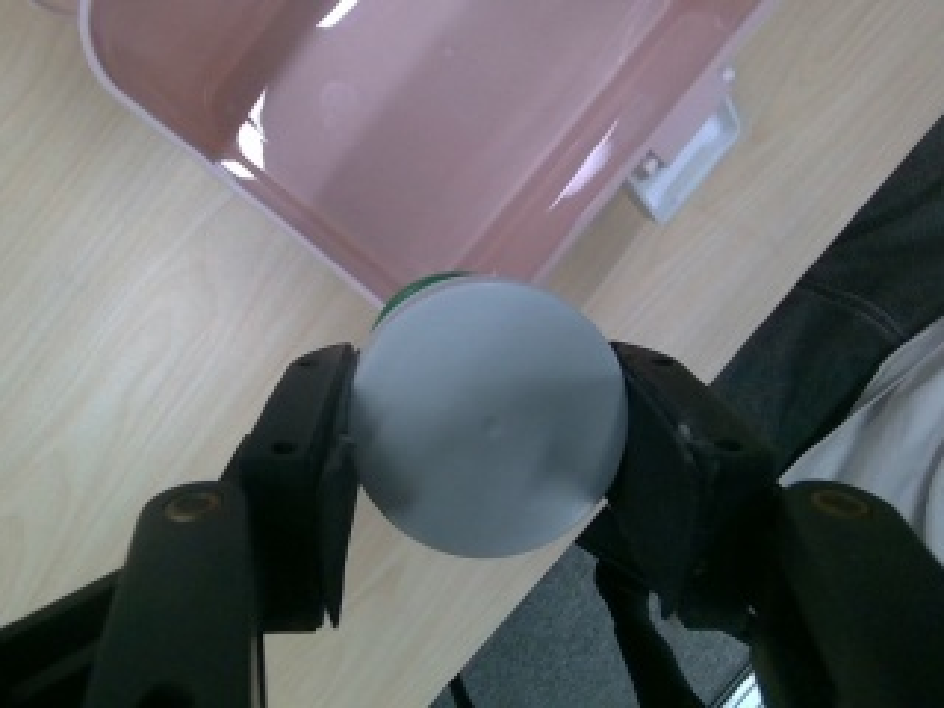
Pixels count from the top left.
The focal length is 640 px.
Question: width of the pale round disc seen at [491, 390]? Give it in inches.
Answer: 1.5 in.

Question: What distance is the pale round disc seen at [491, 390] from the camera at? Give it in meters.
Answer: 0.086 m.

